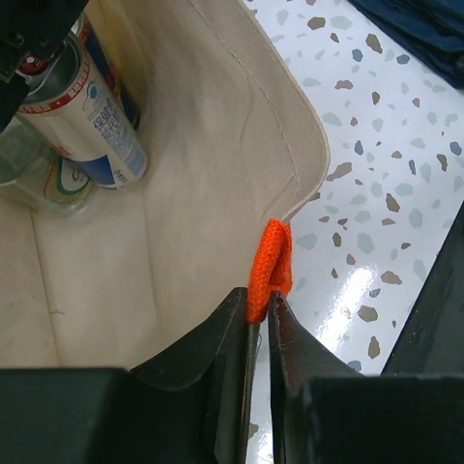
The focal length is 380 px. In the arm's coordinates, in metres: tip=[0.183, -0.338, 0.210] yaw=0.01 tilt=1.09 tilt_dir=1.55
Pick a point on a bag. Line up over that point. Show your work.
Bag: at (100, 287)
Going straight down, the gripper lands at: (258, 297)
Gap right in the image ≈ -0.138 m
Gap up in the image ≈ 0.022 m
Image right, in the arm's axes = (cos(yaw), sin(yaw)) = (cos(0.01), sin(0.01)) = (1.000, 0.010)
Image up, in the arm's axes = (-sin(yaw), cos(yaw)) = (-0.010, 1.000)
Move = gap right × image right + gap up × image up = -0.138 × (1.000, 0.010) + 0.022 × (-0.010, 1.000) = (-0.138, 0.021) m
New position = tip + move = (0.183, -0.338) + (-0.138, 0.021) = (0.045, -0.317) m
Distance to move = √((-0.138)² + 0.021²) = 0.140 m
Already lined up (within 0.02 m)? 0.140 ≥ 0.02, so no
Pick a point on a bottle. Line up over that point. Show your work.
Bottle: at (17, 161)
Going straight down, the gripper lands at: (258, 297)
Gap right in the image ≈ -0.157 m
Gap up in the image ≈ 0.093 m
Image right, in the arm's axes = (cos(yaw), sin(yaw)) = (cos(0.01), sin(0.01)) = (1.000, 0.010)
Image up, in the arm's axes = (-sin(yaw), cos(yaw)) = (-0.010, 1.000)
Move = gap right × image right + gap up × image up = -0.157 × (1.000, 0.010) + 0.093 × (-0.010, 1.000) = (-0.158, 0.091) m
New position = tip + move = (0.183, -0.338) + (-0.158, 0.091) = (0.025, -0.247) m
Distance to move = √((-0.158)² + 0.091²) = 0.182 m
Already lined up (within 0.02 m)? 0.182 ≥ 0.02, so no
